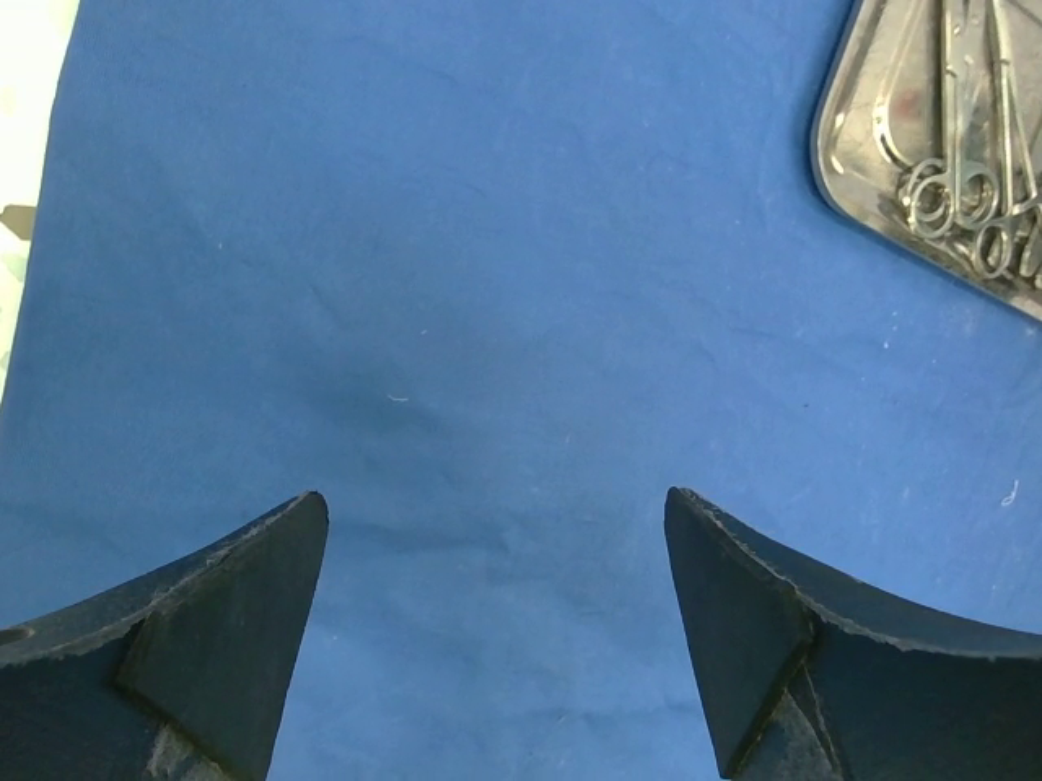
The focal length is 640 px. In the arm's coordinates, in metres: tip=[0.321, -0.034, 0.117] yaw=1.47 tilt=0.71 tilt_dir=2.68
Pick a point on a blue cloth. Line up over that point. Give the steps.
Blue cloth: pixel (490, 272)
Spot straight below the gripper: (427, 411)
Error right in the image ≈ 0.026 m
Error up in the image ≈ 0.053 m
Image right, in the arm's axes = (cos(yaw), sin(yaw)) = (cos(1.47), sin(1.47)) = (0.101, 0.995)
Image up, in the arm's axes = (-sin(yaw), cos(yaw)) = (-0.995, 0.101)
Move = error right × image right + error up × image up = 0.026 × (0.101, 0.995) + 0.053 × (-0.995, 0.101) = (-0.050, 0.031) m
Target = tip + move = (0.321, -0.034) + (-0.050, 0.031) = (0.271, -0.003) m
Length of the move = √((-0.050)² + 0.031²) = 0.059 m
Already lined up (within 0.02 m)? 0.059 ≥ 0.02, so no
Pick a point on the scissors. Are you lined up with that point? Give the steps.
Scissors: pixel (950, 191)
Spot straight below the gripper: (427, 411)
Error right in the image ≈ 0.248 m
Error up in the image ≈ 0.092 m
Image right, in the arm's axes = (cos(yaw), sin(yaw)) = (cos(1.47), sin(1.47)) = (0.101, 0.995)
Image up, in the arm's axes = (-sin(yaw), cos(yaw)) = (-0.995, 0.101)
Move = error right × image right + error up × image up = 0.248 × (0.101, 0.995) + 0.092 × (-0.995, 0.101) = (-0.066, 0.256) m
Target = tip + move = (0.321, -0.034) + (-0.066, 0.256) = (0.255, 0.222) m
Length of the move = √((-0.066)² + 0.256²) = 0.264 m
Lined up (within 0.02 m)? 0.264 ≥ 0.02, so no
